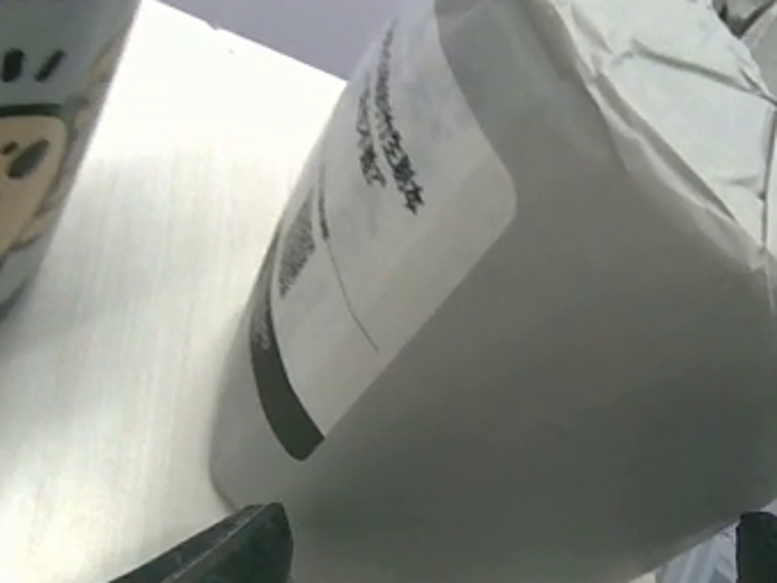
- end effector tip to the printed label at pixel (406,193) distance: 6.1 cm
